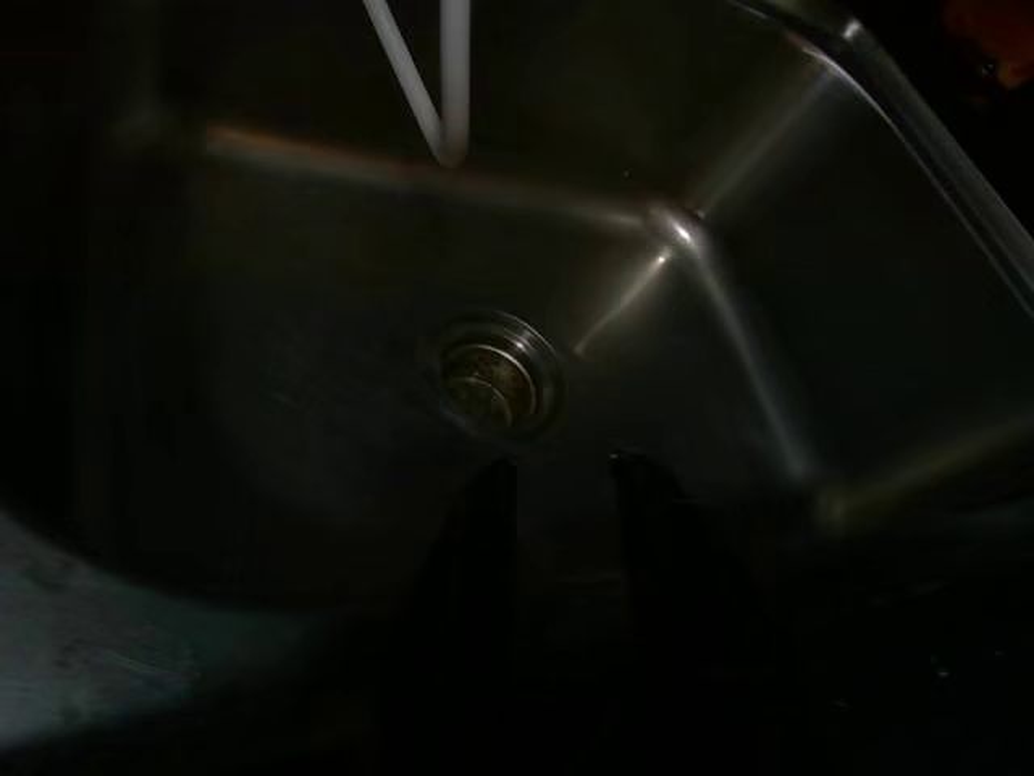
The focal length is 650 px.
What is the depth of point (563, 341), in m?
0.467
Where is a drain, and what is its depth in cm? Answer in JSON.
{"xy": [493, 371], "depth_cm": 43.0}
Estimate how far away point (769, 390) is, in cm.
49.5
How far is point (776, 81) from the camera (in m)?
0.465
